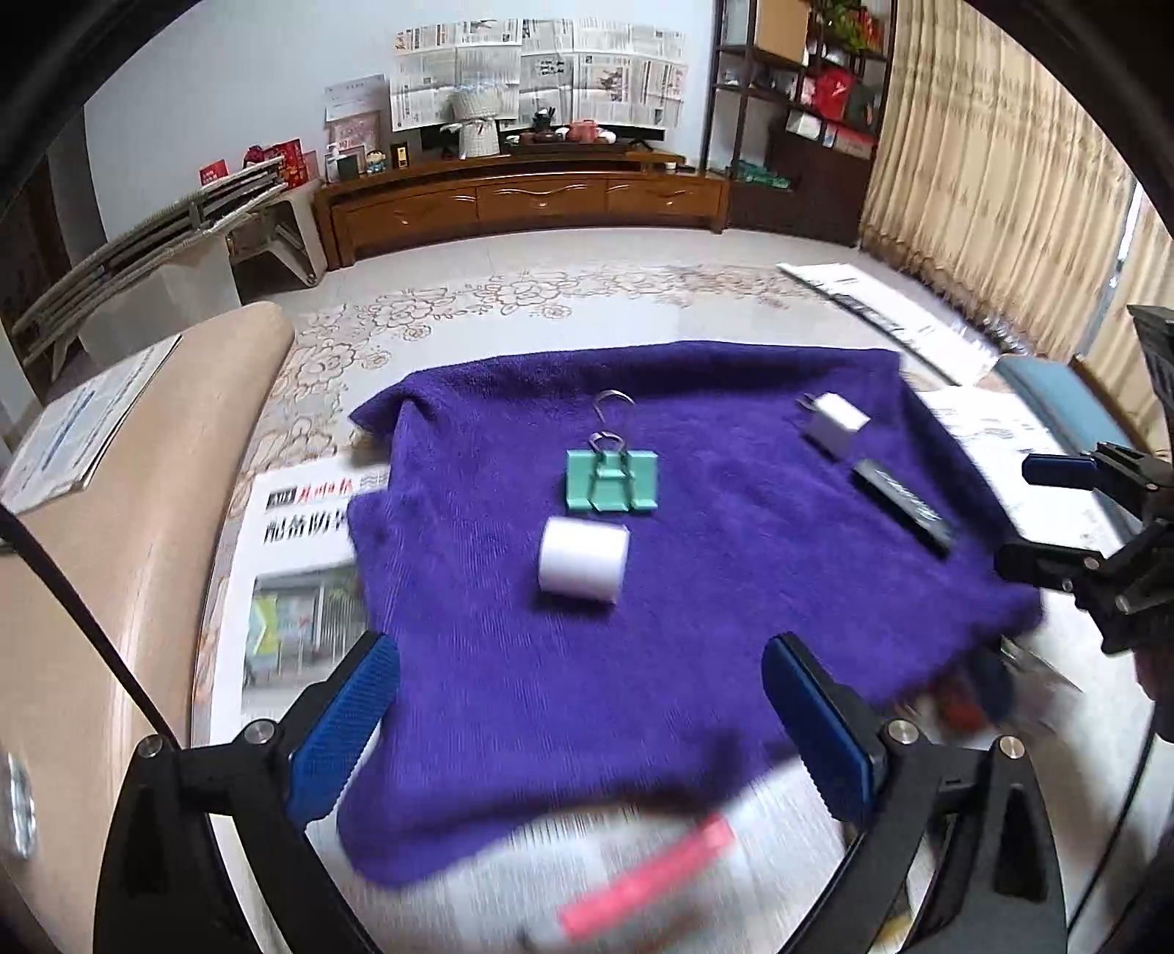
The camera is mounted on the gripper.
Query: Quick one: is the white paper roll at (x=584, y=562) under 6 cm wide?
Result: Yes.
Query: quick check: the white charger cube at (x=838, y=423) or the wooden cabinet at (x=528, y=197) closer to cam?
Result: The white charger cube.
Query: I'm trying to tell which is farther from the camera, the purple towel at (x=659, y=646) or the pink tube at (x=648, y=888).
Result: The purple towel.
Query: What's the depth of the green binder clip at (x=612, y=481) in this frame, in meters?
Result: 0.208 m.
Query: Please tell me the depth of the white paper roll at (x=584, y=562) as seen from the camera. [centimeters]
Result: 16.6 cm.
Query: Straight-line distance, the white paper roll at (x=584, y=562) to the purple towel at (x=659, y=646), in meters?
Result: 0.046 m.
